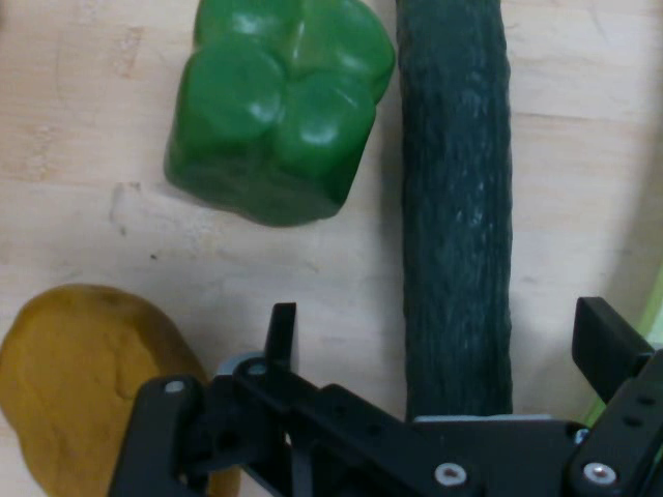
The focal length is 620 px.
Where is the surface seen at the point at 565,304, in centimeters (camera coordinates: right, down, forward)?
(8.7, 2.1, 23.5)

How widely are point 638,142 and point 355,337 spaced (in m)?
0.14

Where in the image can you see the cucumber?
(456, 207)

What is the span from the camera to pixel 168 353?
195mm

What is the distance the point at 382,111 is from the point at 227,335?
110mm

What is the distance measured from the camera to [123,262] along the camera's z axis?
24.4 centimetres

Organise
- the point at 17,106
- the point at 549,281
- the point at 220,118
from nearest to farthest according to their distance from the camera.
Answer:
the point at 220,118, the point at 549,281, the point at 17,106

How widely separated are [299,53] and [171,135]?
47 millimetres

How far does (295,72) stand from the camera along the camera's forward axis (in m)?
0.18

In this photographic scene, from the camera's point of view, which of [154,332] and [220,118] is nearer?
[220,118]

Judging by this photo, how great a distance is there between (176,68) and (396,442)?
0.21 meters

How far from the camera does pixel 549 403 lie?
0.23m

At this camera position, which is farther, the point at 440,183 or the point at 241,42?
the point at 440,183

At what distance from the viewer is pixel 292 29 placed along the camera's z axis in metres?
0.18

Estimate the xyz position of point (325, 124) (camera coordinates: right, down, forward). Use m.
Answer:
(-0.002, -0.034, 0.174)

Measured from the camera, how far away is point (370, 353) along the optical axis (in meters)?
0.23

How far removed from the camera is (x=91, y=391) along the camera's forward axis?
0.18 meters

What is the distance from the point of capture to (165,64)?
26.4 centimetres
